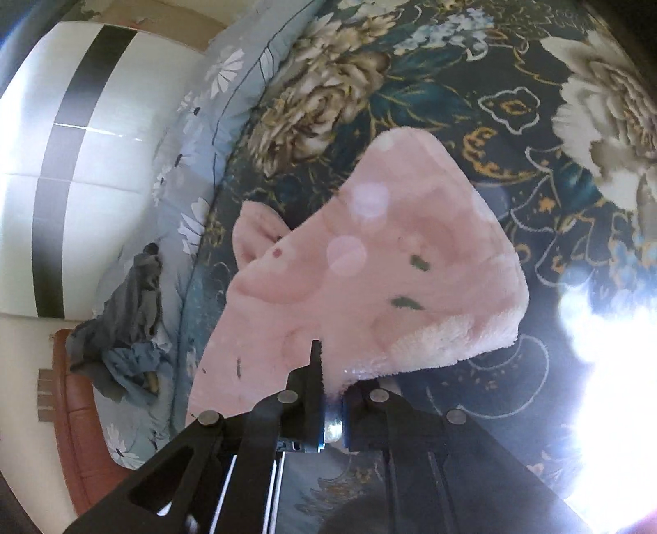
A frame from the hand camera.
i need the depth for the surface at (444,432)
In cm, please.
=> 6.1 cm or so.
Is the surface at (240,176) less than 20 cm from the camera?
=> no
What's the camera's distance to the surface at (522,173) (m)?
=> Estimated at 0.128 m.
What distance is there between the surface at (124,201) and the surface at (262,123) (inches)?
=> Around 60.6 in.
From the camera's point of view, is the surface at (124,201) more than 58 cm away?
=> yes
